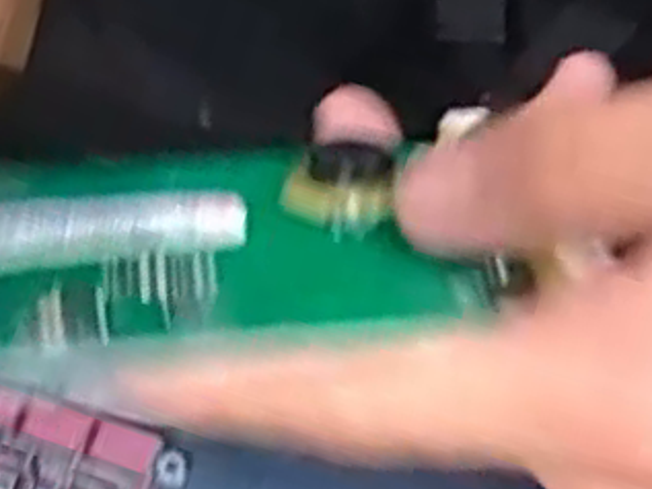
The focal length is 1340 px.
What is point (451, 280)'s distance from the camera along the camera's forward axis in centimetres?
18.5

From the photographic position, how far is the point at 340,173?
0.21 meters

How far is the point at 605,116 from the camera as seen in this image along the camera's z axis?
0.17 meters

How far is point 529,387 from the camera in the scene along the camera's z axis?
16.2 centimetres

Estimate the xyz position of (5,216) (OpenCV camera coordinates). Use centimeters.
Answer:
(-4.7, -0.4, 19.8)

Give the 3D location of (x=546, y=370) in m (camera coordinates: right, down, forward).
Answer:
(0.027, 0.015, 0.162)

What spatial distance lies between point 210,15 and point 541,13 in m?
0.12

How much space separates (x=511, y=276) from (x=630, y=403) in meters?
0.04

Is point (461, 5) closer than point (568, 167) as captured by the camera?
No

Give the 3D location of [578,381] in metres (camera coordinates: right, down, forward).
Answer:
(0.030, 0.016, 0.159)

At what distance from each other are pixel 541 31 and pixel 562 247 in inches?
11.44

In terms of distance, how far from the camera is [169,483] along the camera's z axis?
28.2 centimetres

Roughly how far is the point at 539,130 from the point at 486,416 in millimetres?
39

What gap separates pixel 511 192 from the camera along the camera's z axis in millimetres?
178

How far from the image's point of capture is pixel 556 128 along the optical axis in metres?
0.17

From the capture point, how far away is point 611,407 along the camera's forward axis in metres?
0.16

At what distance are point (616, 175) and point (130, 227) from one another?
0.237 feet

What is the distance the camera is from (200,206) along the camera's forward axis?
0.669 ft
